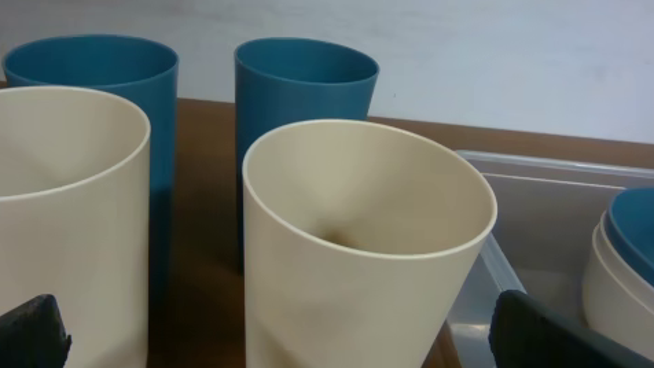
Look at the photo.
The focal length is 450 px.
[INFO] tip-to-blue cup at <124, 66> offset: Left 100 millimetres, up 1 millimetre, forward 207 millimetres.
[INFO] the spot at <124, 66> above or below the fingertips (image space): Above.
